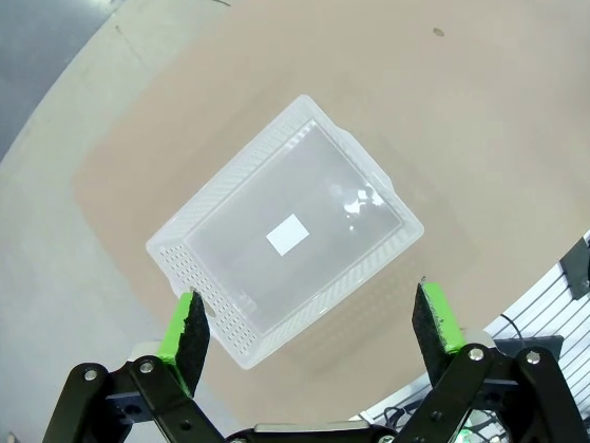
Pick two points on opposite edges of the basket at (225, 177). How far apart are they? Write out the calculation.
Actual size ≈ 21.5 cm
Opposite edges: (222, 168), (340, 301)
Size in pixels = √((340 − 222)² + (301 − 168)²) = 178 px
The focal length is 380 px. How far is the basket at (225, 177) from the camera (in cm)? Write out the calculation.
Depth = focal length × actual size ÷ size in pixels = 380 × 21.5 ÷ 178 = 45.9 cm
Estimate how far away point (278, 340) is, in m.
0.462
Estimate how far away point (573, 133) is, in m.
0.442
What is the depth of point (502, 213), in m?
0.465
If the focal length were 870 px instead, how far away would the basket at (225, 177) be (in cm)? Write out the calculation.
Depth = focal length × actual size ÷ size in pixels = 870 × 21.5 ÷ 178 = 105.1 cm
